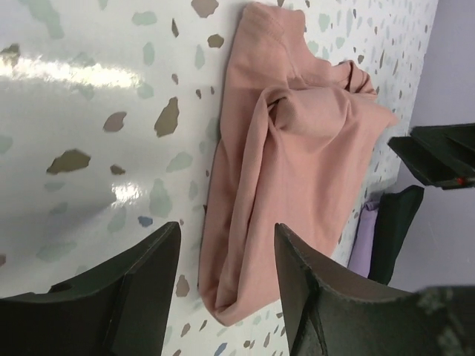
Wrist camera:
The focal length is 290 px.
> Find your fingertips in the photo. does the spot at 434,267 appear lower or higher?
The spot at 434,267 is lower in the photo.
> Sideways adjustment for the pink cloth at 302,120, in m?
0.046 m to the right or so.
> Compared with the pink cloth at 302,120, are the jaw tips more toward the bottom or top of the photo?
The jaw tips are nearer the bottom of the photo than the pink cloth at 302,120.
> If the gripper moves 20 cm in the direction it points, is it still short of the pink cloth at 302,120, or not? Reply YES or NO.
NO
